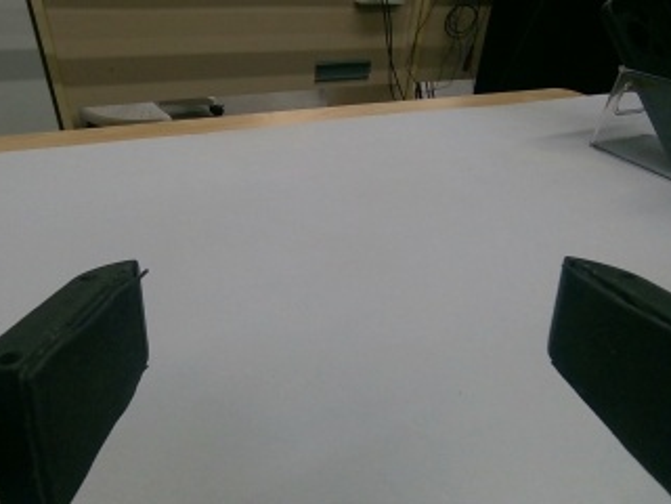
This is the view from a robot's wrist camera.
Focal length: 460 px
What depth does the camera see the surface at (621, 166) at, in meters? 0.420 m
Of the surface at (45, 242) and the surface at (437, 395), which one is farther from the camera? the surface at (45, 242)
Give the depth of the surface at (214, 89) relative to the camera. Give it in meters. 1.407 m
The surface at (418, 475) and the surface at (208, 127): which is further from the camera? the surface at (208, 127)
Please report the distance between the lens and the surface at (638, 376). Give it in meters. 0.077 m
